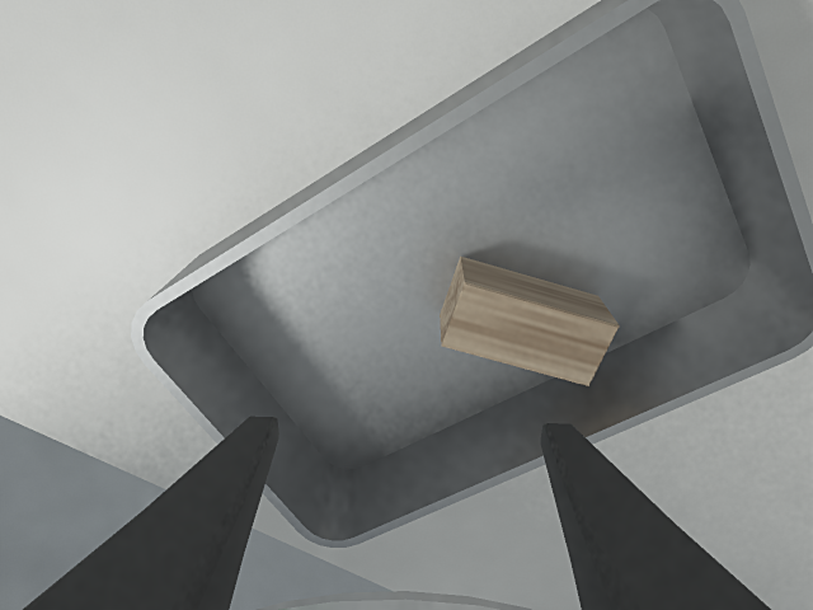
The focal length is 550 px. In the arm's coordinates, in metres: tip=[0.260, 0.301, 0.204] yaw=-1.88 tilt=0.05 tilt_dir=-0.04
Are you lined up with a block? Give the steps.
Block: at (526, 322)
Where the gripper would land: (416, 274)
Gap right in the image ≈ 0.043 m
Gap up in the image ≈ -0.006 m
Image right, in the arm's axes = (cos(yaw), sin(yaw)) = (cos(-1.88), sin(-1.88)) = (-0.304, -0.953)
Image up, in the arm's axes = (-sin(yaw), cos(yaw)) = (0.953, -0.304)
Move = gap right * image right + gap up * image up = 0.043 * (-0.304, -0.953) + (-0.006) * (0.953, -0.304) = (-0.019, -0.039) m
Target = tip + move = (0.260, 0.301) + (-0.019, -0.039) = (0.241, 0.262) m
Length of the move = sqrt((-0.019)^2 + (-0.039)^2) = 0.043 m
Lined up (within 0.02 m)? 0.043 >= 0.02, so no
